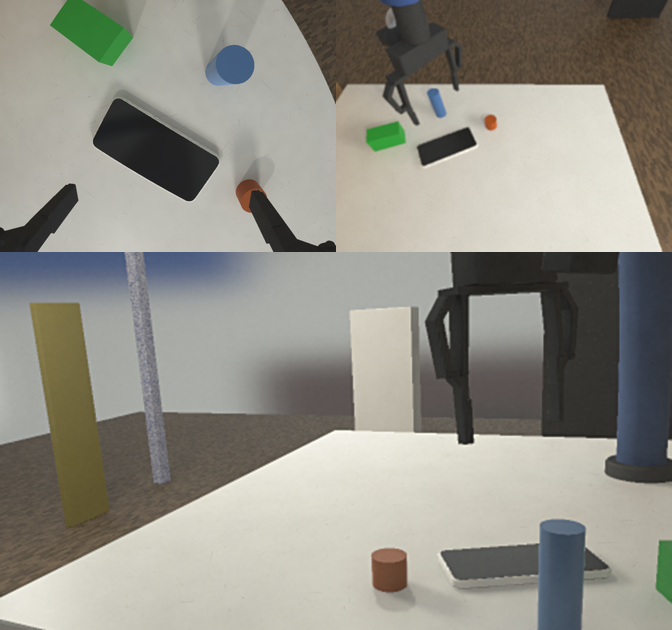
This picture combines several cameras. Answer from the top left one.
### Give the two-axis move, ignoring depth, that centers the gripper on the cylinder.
right by 4.9cm, up by 7.8cm

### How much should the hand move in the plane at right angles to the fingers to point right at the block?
left by 7.6cm, up by 11.8cm

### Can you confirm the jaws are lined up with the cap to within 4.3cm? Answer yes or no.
no

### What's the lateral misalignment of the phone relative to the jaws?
left by 1.8cm

